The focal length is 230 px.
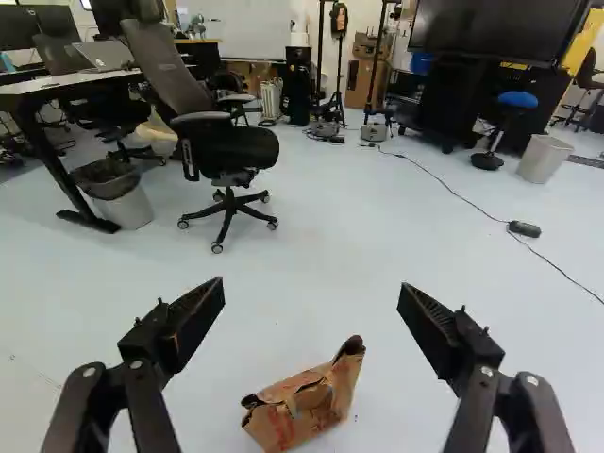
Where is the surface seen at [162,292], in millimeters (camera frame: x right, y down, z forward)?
(-779, 294, 1194)

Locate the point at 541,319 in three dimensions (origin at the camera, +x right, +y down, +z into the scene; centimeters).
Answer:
(114.8, 41.0, 108.9)

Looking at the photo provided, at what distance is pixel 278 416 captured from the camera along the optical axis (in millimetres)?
597

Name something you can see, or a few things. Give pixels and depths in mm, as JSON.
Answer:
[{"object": "brown paper bag", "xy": [325, 396], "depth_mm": 634}]

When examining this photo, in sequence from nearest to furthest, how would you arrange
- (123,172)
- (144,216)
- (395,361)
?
(395,361) → (123,172) → (144,216)

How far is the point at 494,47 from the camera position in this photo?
7.080ft

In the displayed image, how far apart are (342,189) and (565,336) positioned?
1.658m

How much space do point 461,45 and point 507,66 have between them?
629 mm

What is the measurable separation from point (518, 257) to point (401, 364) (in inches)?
44.99

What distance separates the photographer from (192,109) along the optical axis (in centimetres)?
104.3

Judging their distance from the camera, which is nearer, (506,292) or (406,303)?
(406,303)

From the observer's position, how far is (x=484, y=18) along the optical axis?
2115mm

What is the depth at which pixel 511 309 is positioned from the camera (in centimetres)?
113.6

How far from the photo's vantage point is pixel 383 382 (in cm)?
88.8

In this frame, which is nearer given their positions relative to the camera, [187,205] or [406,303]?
[406,303]

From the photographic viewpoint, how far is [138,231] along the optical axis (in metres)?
1.572

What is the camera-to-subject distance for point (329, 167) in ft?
7.920

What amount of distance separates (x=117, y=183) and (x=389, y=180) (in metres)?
2.099
